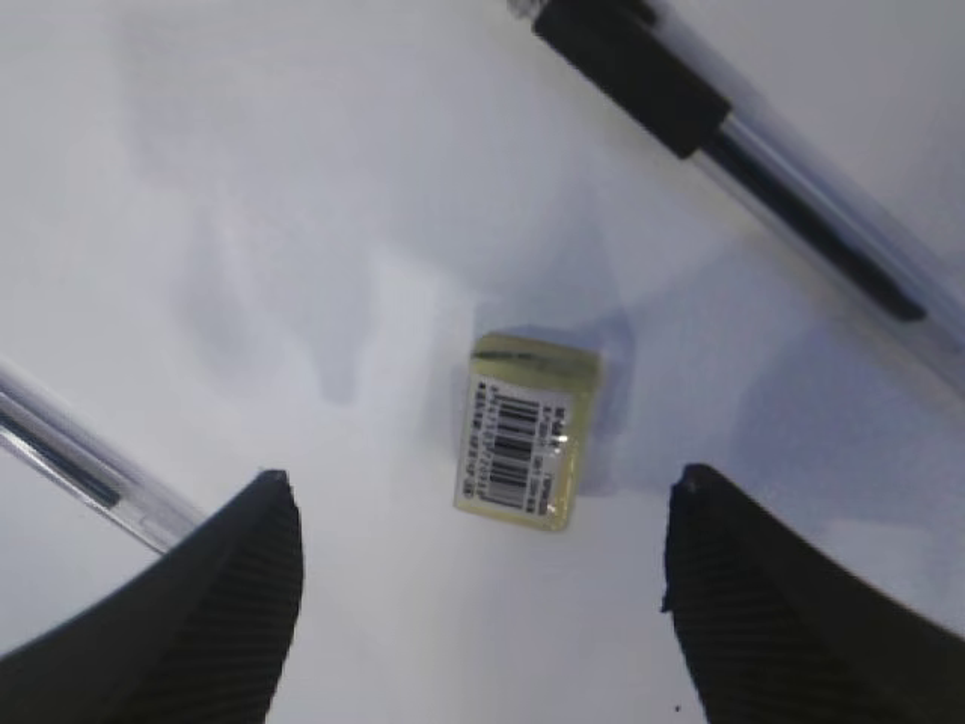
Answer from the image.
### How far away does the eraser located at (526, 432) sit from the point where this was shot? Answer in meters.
0.129 m

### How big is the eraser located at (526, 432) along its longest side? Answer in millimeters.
34 mm

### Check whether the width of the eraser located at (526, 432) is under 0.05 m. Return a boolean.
true

